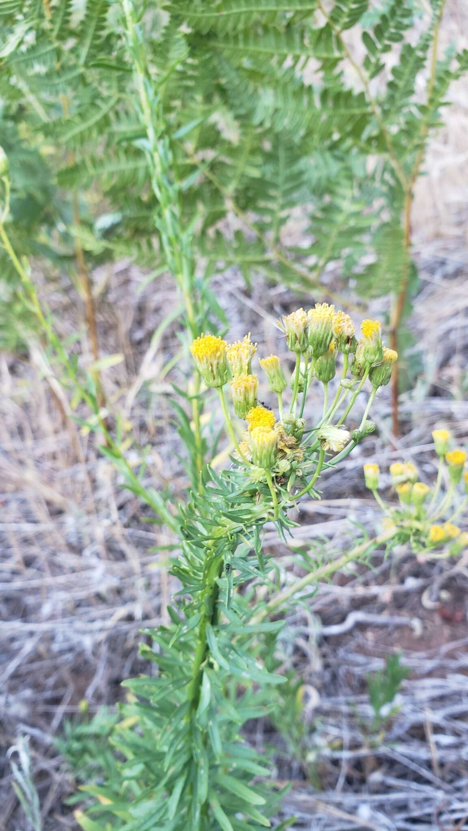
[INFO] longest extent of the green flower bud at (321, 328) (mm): 13
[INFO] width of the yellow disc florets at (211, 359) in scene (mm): 8
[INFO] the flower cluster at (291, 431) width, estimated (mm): 45
